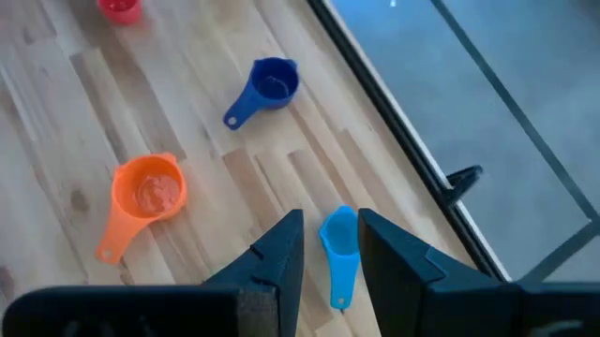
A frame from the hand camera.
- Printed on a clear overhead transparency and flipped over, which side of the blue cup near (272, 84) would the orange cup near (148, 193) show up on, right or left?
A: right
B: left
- A
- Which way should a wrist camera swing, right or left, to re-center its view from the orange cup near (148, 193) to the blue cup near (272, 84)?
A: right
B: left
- A
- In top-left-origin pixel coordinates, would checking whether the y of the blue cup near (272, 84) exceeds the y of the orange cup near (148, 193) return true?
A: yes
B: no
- B
